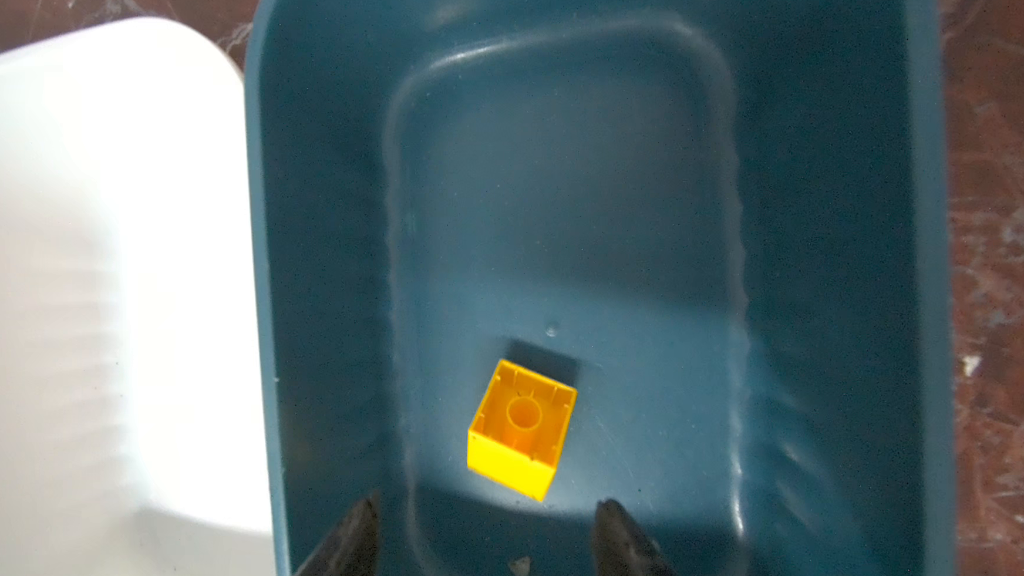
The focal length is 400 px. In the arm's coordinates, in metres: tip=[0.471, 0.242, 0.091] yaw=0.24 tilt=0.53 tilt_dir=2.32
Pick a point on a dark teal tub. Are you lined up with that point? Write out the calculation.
Dark teal tub: at (595, 153)
Where the gripper would land: (509, 448)
Gap right in the image ≈ 0.028 m
Gap up in the image ≈ 0.098 m
Image right, in the arm's axes = (cos(yaw), sin(yaw)) = (cos(0.24), sin(0.24)) = (0.971, 0.238)
Image up, in the arm's axes = (-sin(yaw), cos(yaw)) = (-0.238, 0.971)
Move = gap right × image right + gap up × image up = 0.028 × (0.971, 0.238) + 0.098 × (-0.238, 0.971) = (0.004, 0.102) m
New position = tip + move = (0.471, 0.242) + (0.004, 0.102) = (0.475, 0.344) m
Length of the move = √(0.004² + 0.102²) = 0.102 m
Lined up (within 0.02 m)? 0.102 ≥ 0.02, so no
